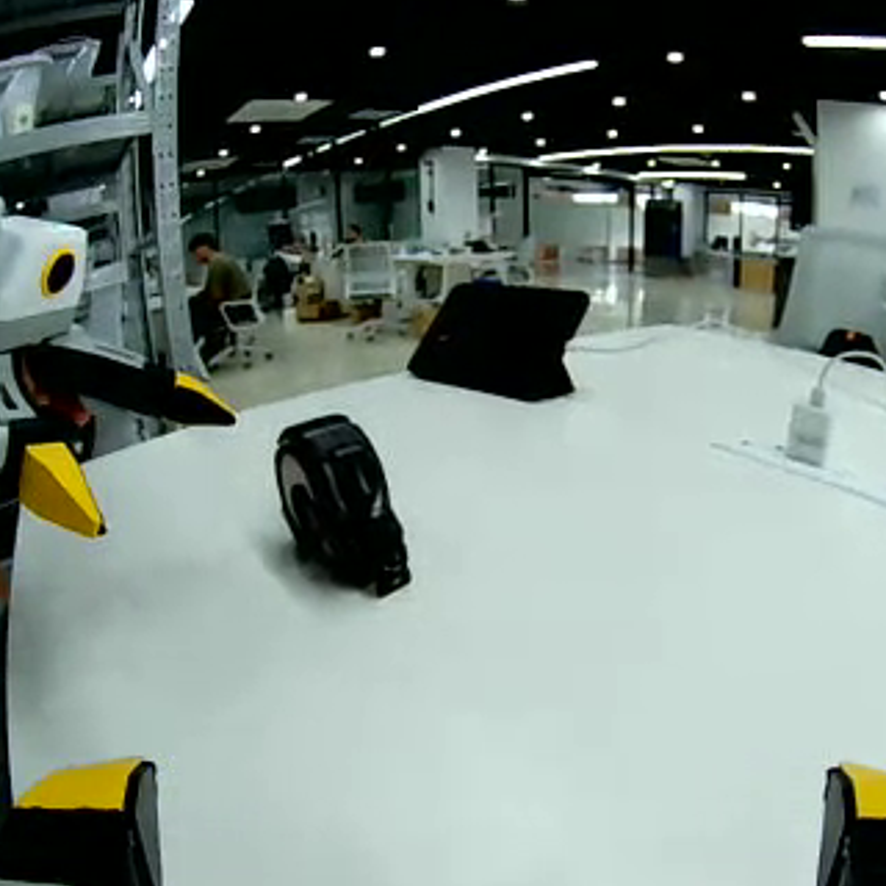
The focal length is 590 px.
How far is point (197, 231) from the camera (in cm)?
492.7
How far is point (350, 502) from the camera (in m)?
0.311
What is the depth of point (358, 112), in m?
4.917
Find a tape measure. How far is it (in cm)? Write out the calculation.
Location: (339, 499)
Endpoints: (310, 419), (363, 586)
Size in the image = √((363 − 310)² + (586 − 419)²) = 175 px
Actual size ≈ 9.9 cm
Depth = focal length × actual size / size in the image = 590 × 9.9 / 175 = 33.4 cm
